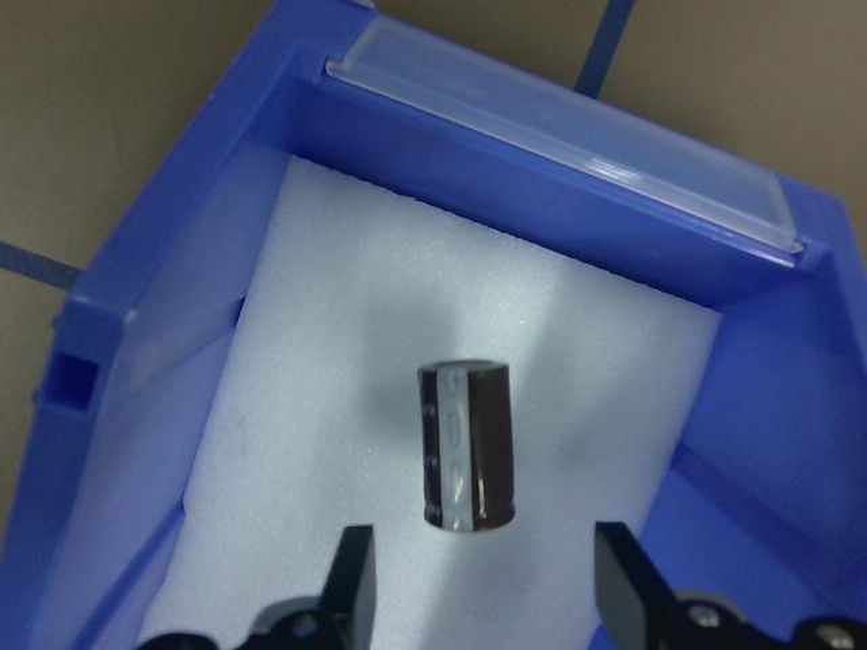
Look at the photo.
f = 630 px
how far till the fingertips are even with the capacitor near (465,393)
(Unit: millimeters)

42

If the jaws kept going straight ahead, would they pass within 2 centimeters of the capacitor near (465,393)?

no

